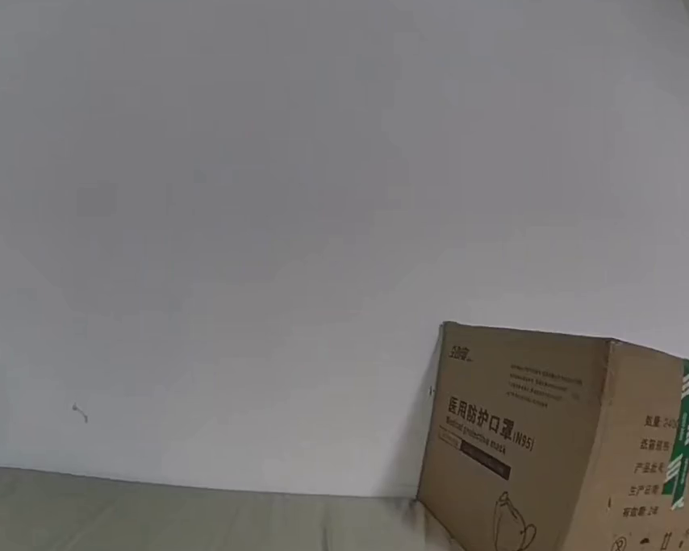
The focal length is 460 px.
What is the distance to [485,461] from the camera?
90.9 centimetres

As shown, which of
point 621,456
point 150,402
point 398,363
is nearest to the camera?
point 621,456

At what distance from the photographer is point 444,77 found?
1.252 m

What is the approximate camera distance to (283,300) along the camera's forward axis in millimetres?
1105

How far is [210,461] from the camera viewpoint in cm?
102.5

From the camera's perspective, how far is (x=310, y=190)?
3.745 ft

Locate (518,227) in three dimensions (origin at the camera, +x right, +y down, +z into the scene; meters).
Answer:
(0.491, -0.153, 1.266)

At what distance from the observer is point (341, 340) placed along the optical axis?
3.723 ft

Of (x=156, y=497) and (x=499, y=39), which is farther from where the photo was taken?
(x=499, y=39)

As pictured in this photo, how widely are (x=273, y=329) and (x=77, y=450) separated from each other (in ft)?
1.922

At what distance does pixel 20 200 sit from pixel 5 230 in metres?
0.085

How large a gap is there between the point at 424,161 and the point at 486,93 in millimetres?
317

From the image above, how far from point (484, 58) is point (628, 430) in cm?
109.4

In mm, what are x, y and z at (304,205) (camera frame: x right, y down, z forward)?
(-94, -175, 1135)

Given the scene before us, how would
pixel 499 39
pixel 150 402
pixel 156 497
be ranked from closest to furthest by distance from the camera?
pixel 156 497 → pixel 150 402 → pixel 499 39

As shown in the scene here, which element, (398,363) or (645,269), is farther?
(645,269)

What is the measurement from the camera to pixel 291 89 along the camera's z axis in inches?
45.26

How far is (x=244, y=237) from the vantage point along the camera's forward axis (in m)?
1.093

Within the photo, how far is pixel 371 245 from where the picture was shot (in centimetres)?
117.1

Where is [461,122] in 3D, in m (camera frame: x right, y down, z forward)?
(0.330, -0.436, 1.249)

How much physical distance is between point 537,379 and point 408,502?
53.9 cm

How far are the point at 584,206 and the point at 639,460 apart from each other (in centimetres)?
86.7

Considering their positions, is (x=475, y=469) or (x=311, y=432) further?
(x=311, y=432)
